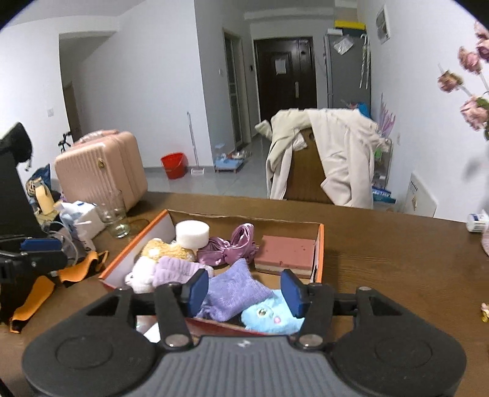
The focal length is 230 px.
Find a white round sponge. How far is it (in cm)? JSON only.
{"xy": [193, 234], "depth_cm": 38.7}
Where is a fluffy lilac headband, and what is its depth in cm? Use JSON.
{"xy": [176, 269], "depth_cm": 34.9}
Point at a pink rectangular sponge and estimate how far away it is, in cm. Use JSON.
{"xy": [287, 249], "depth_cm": 39.6}
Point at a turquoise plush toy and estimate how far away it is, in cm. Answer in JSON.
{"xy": [269, 315], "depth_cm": 26.6}
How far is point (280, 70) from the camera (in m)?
3.74
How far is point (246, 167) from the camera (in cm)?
298.6
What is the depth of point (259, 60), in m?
3.73
